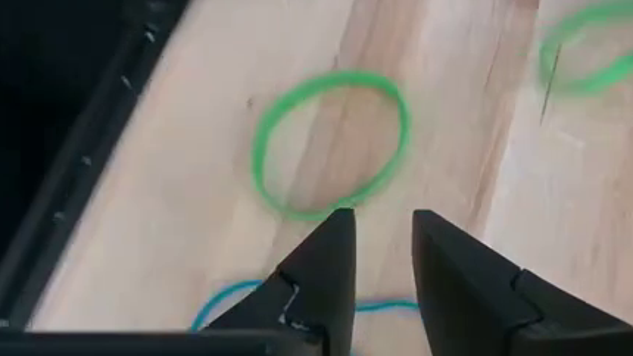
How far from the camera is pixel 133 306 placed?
17.2 cm

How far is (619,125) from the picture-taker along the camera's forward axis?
17.2cm

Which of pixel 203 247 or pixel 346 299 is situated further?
pixel 203 247

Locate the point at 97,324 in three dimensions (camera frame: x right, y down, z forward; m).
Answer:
(-0.075, 0.050, 0.172)

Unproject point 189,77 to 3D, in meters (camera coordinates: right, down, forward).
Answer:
(-0.051, -0.041, 0.194)

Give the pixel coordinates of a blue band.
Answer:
(373,339)

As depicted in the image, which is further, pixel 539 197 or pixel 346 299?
pixel 539 197

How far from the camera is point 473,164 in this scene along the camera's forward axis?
17.3 cm

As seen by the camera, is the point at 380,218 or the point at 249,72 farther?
the point at 249,72

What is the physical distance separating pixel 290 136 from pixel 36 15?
0.122 metres

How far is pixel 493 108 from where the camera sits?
0.585 feet

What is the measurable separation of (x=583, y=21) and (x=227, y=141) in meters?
0.151

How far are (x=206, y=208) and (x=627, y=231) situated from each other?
0.150 meters

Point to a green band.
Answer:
(329, 141)

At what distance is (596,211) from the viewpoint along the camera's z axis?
16.5 cm

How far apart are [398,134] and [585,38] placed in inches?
3.40

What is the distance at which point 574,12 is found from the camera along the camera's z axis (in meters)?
0.186

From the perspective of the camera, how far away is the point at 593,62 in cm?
17.9

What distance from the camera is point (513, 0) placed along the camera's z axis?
7.47 inches
